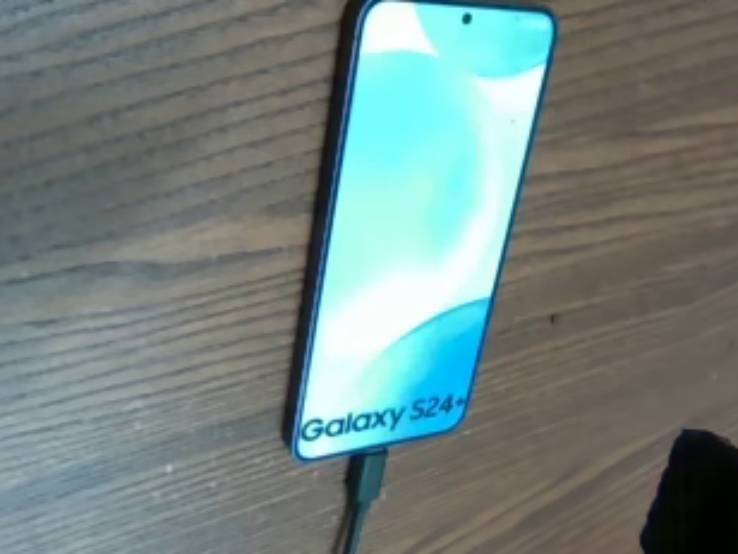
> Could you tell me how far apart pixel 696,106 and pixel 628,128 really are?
1.4 in
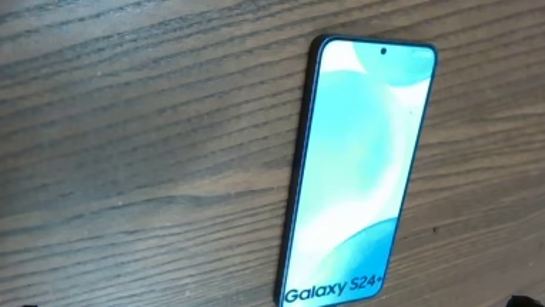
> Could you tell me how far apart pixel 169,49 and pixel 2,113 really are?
2.7 in
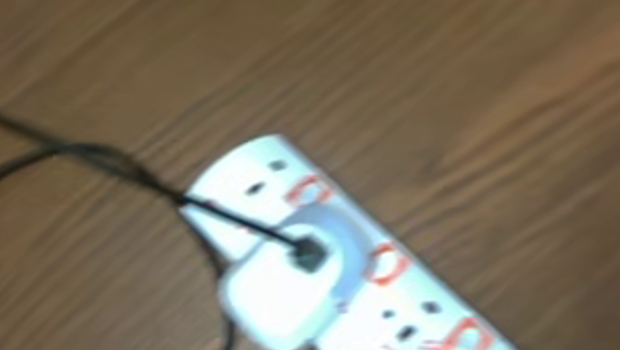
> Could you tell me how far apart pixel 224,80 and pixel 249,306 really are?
6.2 in
